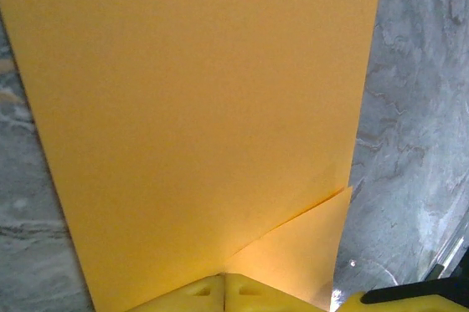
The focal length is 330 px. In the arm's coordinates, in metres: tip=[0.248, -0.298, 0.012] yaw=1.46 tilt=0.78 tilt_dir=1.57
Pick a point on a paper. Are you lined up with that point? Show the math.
Paper: at (194, 94)
Spot straight below the gripper: (219, 292)
Error right in the picture ≈ -0.008 m
Error up in the picture ≈ 0.056 m
Picture right, in the arm's axes = (cos(yaw), sin(yaw)) = (cos(1.46), sin(1.46)) = (0.111, 0.994)
Picture up, in the arm's axes = (-sin(yaw), cos(yaw)) = (-0.994, 0.111)
Move = error right × picture right + error up × picture up = -0.008 × (0.111, 0.994) + 0.056 × (-0.994, 0.111) = (-0.057, -0.002) m
New position = tip + move = (0.248, -0.298) + (-0.057, -0.002) = (0.191, -0.300) m
Distance to move = √((-0.057)² + (-0.002)²) = 0.057 m
Lined up (within 0.02 m)? 0.057 ≥ 0.02, so no
